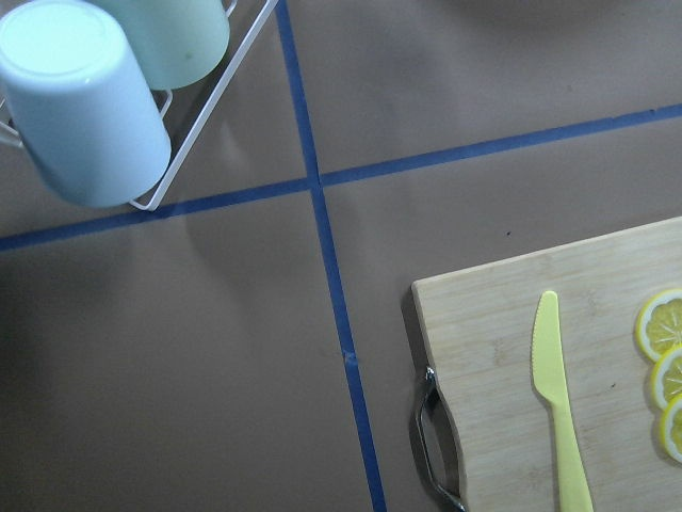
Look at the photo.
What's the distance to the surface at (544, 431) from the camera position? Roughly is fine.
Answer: 36 cm
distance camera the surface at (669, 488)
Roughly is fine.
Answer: 37 cm
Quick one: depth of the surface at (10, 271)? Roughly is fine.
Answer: 37 cm
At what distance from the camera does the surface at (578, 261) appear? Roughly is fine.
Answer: 37 cm
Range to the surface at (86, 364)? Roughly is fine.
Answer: 37 cm
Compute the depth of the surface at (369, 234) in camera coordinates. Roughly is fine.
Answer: 38 cm
